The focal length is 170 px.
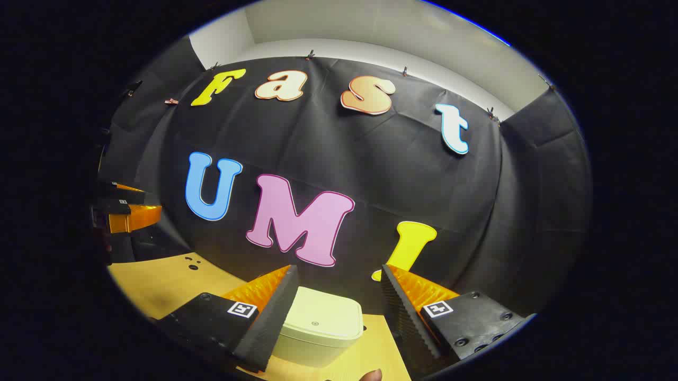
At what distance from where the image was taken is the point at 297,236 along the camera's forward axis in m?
0.571

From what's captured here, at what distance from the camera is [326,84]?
0.567 metres

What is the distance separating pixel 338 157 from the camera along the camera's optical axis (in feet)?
1.828

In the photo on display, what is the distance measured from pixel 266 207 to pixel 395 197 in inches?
17.85

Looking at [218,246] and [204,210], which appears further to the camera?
[218,246]

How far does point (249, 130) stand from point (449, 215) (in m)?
0.847

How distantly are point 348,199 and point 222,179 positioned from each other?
0.496 metres

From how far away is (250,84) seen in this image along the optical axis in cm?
53.6

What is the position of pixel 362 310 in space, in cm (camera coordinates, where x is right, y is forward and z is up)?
(10.5, 60.7, -59.2)

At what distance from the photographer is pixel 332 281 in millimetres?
591

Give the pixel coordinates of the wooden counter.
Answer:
(159, 280)

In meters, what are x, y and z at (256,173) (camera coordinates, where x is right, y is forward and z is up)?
(-0.306, 0.565, 0.094)

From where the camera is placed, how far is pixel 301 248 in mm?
575

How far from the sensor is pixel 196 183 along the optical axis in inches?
20.90

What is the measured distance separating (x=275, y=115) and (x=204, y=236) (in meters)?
0.704

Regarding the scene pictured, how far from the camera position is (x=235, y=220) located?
58.2cm

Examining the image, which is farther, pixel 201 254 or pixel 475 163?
pixel 201 254
